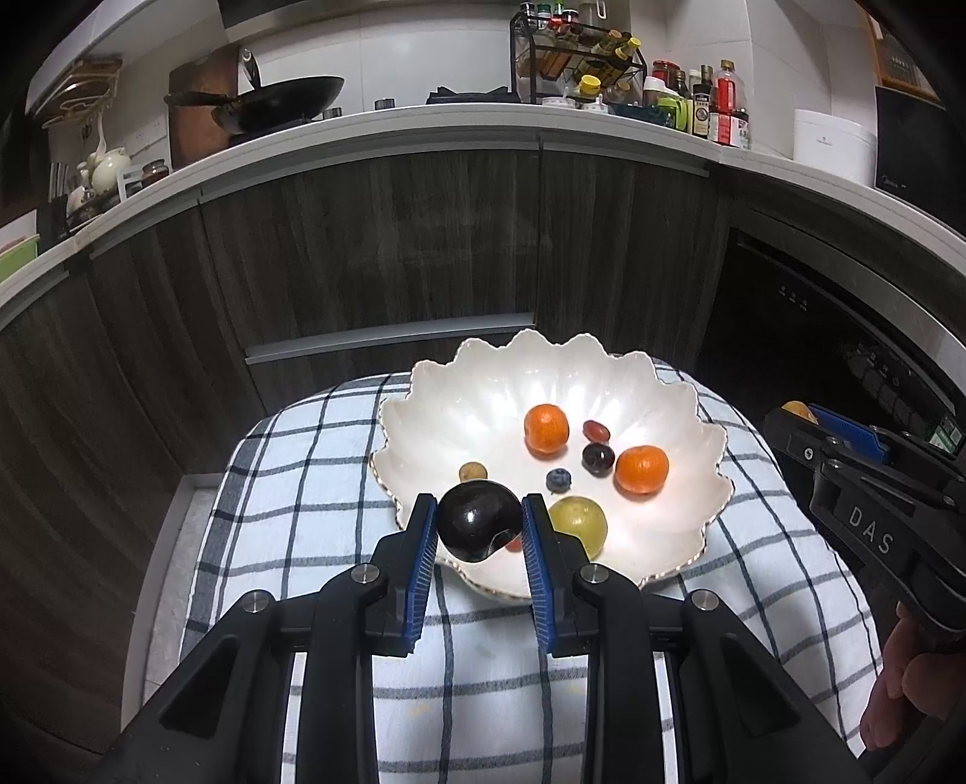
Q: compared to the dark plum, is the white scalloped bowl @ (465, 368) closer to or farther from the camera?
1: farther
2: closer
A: 1
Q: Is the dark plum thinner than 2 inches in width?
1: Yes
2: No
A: 1
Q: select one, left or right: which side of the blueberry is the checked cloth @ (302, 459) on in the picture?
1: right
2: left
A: 2
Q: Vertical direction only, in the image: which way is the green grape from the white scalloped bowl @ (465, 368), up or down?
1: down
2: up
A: 1
